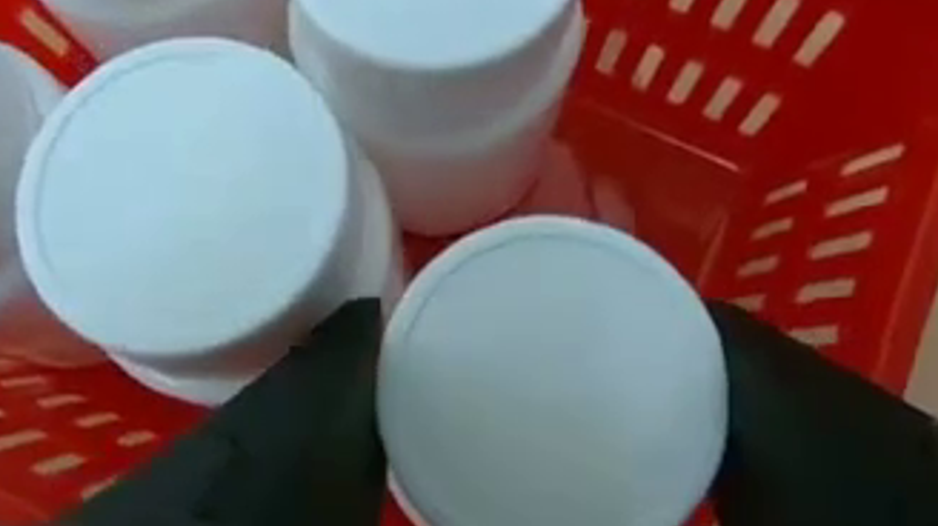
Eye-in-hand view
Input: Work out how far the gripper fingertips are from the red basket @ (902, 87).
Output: About 6.5 centimetres.
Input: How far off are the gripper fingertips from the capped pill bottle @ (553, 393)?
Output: About 2.2 centimetres.
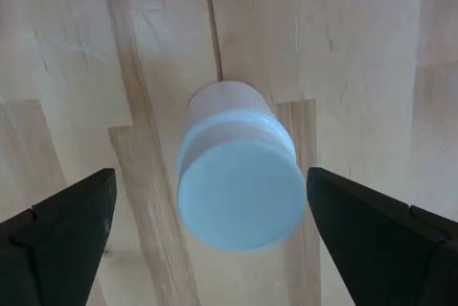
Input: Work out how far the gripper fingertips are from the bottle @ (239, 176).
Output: About 2.9 centimetres.
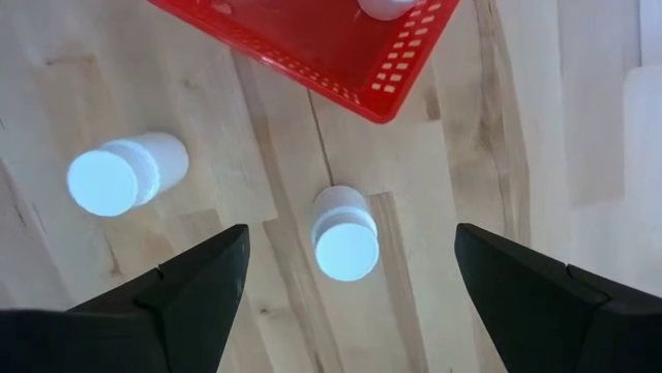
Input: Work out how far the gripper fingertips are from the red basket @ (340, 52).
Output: About 15.6 centimetres.
